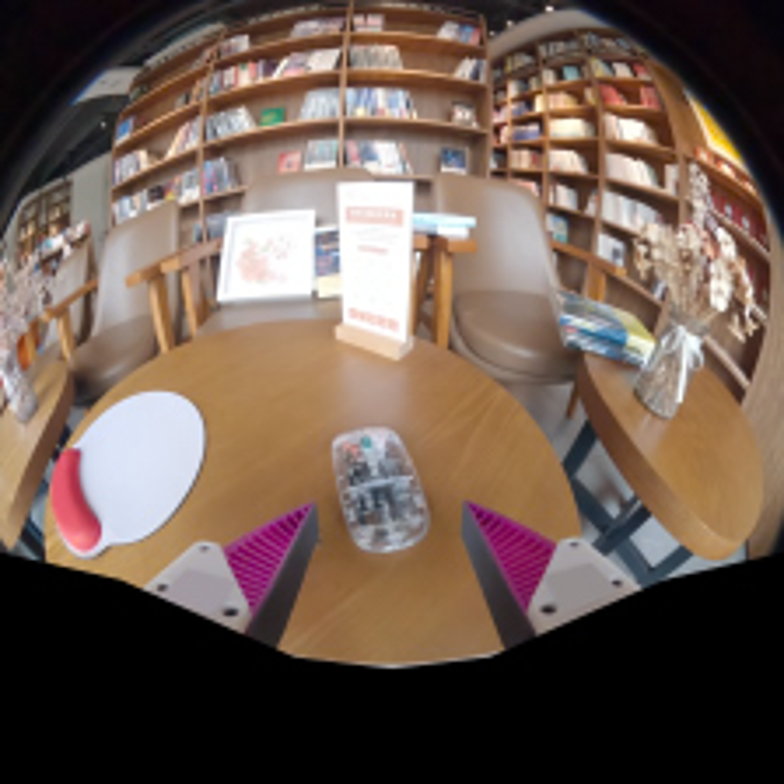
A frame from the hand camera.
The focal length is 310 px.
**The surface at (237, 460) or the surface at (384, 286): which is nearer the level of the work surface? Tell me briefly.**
It's the surface at (237, 460).

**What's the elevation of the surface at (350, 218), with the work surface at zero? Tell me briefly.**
Its height is 17.1cm.

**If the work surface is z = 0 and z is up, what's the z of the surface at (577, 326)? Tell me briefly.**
Its height is 3.5cm.

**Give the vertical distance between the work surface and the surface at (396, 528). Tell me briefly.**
It's 1.7cm up.

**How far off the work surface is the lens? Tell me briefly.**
It's 21.3cm up.

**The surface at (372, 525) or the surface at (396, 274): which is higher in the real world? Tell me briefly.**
The surface at (396, 274) is higher.

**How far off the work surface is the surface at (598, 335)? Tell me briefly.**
Its height is 3.0cm.

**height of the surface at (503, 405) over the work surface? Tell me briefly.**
It's 0.0cm up.

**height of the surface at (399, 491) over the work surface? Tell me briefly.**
Its height is 1.9cm.

